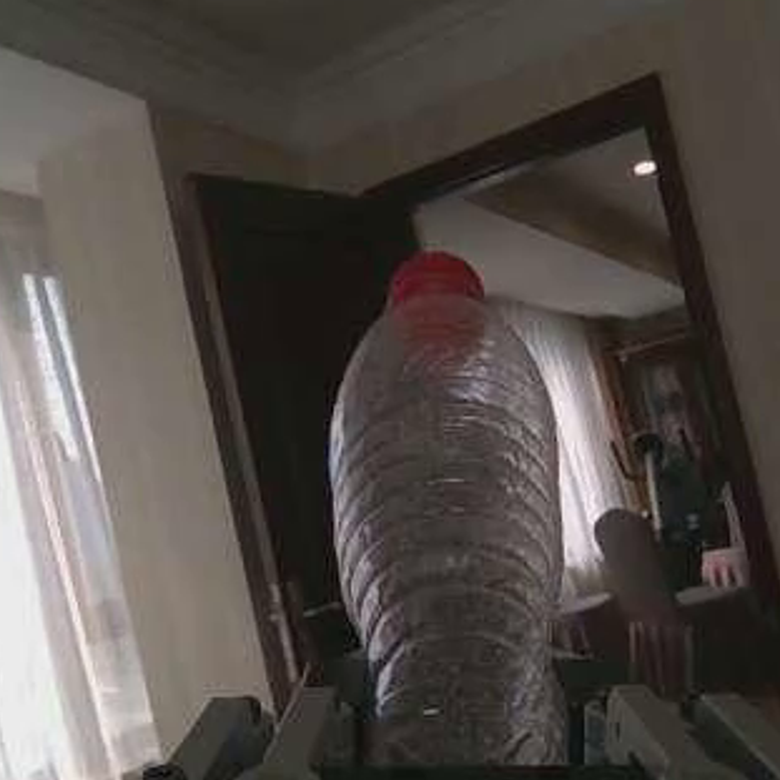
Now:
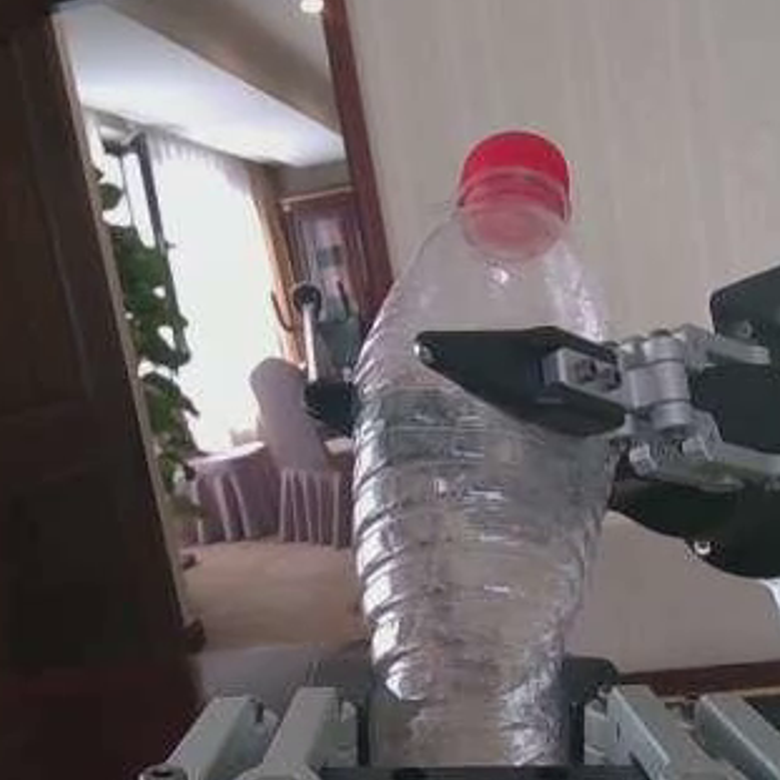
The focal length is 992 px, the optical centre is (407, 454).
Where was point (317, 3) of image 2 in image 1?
[649, 166]
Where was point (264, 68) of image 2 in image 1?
[604, 238]
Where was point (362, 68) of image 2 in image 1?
[701, 227]
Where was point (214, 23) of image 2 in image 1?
[555, 203]
